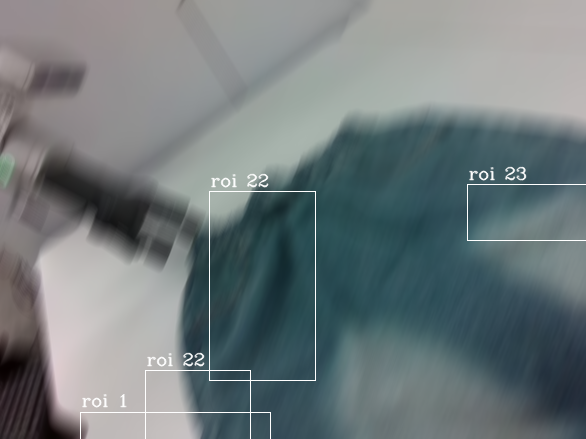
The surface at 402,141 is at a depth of twenty-two inches.
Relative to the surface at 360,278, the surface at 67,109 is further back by fifteen inches.
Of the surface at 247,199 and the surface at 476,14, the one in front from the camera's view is the surface at 247,199.
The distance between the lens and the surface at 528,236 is sixteen inches.
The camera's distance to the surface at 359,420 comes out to fourteen inches.
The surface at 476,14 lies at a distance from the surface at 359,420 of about twenty-two inches.
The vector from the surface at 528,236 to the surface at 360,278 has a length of five inches.
